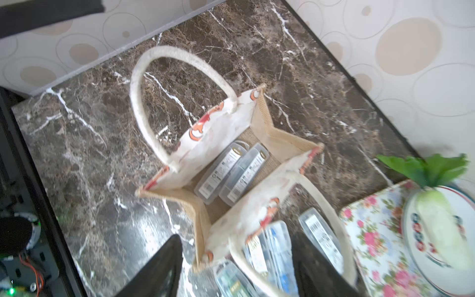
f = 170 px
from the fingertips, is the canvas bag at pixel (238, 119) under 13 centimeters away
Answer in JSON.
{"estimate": false}
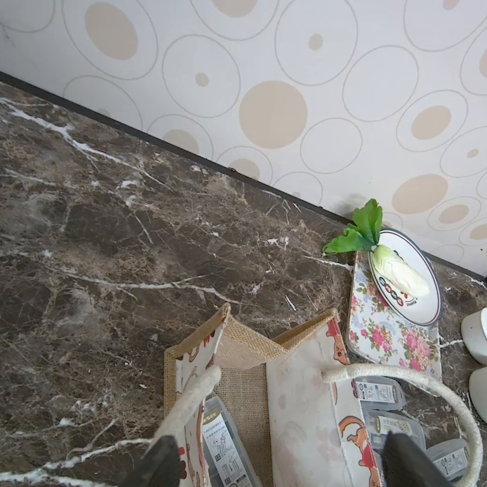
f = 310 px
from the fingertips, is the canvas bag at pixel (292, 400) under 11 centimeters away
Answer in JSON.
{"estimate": false}
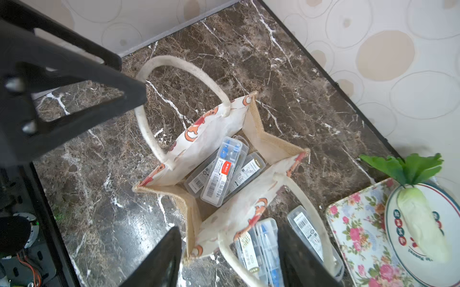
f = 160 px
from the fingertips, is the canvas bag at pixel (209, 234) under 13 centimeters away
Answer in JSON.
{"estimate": false}
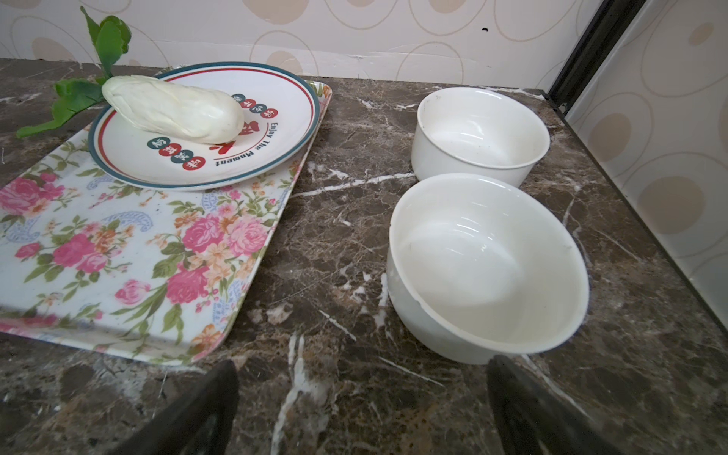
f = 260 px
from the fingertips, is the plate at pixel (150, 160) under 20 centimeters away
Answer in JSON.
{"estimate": false}
